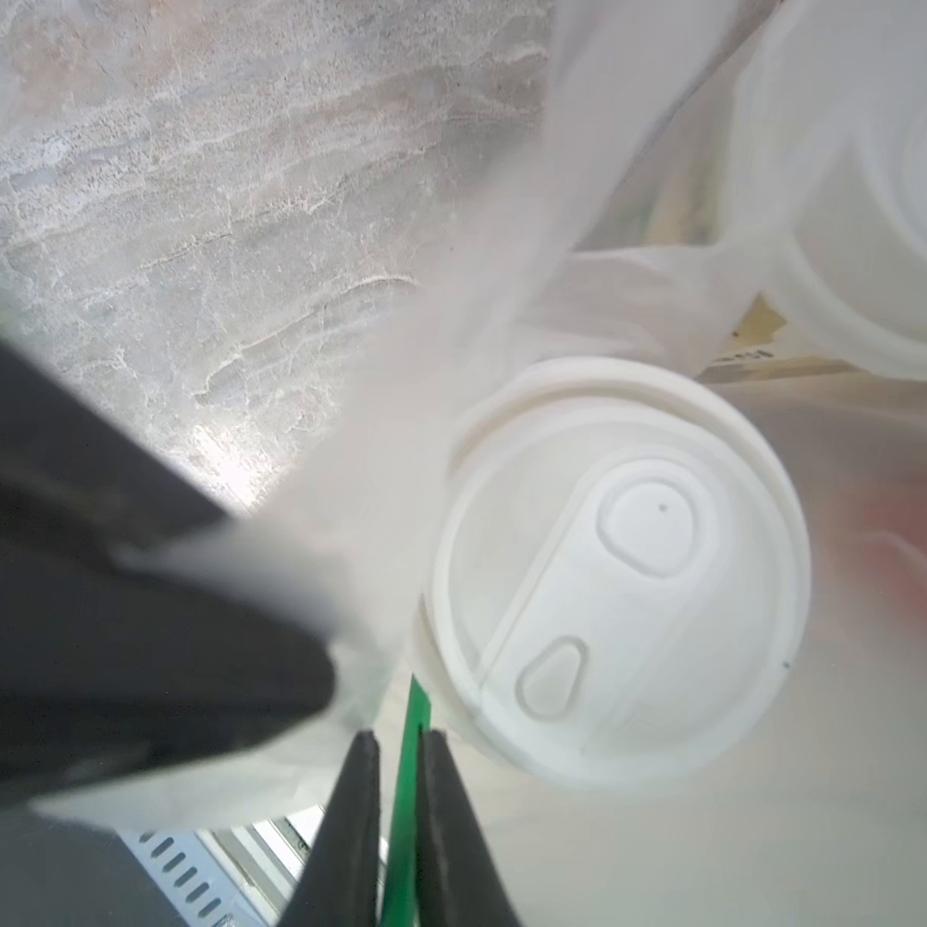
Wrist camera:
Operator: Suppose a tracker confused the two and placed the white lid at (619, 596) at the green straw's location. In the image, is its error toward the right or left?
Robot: left
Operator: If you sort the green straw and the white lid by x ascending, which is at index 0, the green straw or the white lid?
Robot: the green straw
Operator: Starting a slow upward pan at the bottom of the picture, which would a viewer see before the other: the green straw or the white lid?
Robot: the green straw
